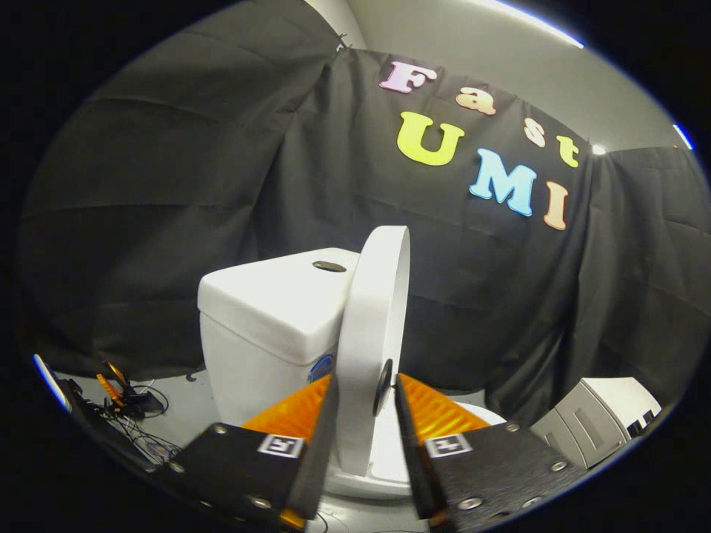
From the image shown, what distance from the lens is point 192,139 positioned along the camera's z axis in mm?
557

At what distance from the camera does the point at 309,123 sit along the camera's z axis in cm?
94.4

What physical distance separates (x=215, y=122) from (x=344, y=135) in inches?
23.36

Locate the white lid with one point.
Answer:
(376, 311)

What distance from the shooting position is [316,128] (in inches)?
37.49

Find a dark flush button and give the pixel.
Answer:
[329, 266]

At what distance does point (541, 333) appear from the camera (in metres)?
0.934

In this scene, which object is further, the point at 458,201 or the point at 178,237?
the point at 458,201

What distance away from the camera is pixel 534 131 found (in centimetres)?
91.5

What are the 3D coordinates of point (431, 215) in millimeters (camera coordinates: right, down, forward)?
(324, -254, 992)

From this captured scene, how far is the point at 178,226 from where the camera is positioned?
648 mm

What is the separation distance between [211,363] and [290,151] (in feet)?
3.392

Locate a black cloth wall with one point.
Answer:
[187,185]

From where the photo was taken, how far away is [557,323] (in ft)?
2.872

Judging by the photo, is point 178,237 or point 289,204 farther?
point 289,204

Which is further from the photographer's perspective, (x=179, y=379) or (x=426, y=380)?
(x=426, y=380)

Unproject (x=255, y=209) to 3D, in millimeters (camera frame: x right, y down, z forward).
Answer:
(-440, -285, 974)

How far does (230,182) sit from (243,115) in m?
0.328

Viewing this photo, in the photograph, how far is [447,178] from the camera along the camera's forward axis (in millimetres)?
978

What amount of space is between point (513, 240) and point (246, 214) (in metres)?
1.181
